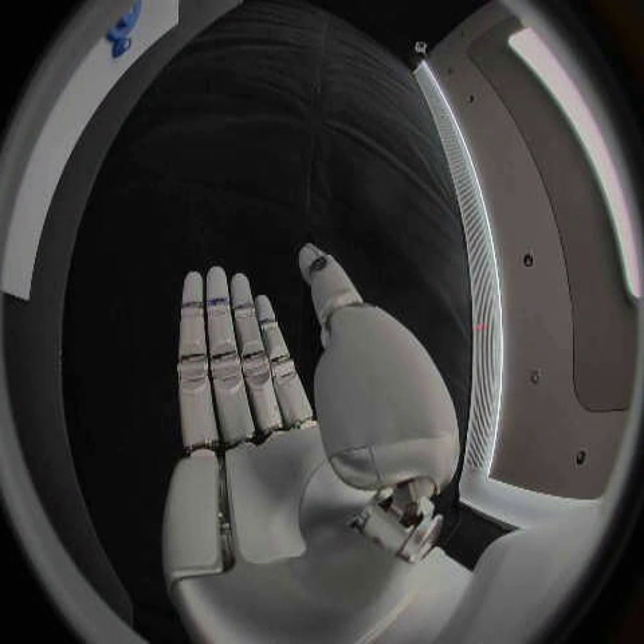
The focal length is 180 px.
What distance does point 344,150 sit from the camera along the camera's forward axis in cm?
59.6

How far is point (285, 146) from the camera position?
1.684 ft

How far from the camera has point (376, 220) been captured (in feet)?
2.048

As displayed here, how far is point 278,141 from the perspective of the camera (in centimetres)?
50.6

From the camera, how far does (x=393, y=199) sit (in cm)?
66.6

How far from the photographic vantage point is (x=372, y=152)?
64.8 cm

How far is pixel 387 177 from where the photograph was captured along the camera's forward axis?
0.663 metres

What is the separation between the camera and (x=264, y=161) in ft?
1.598

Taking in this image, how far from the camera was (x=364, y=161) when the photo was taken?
2.056 ft
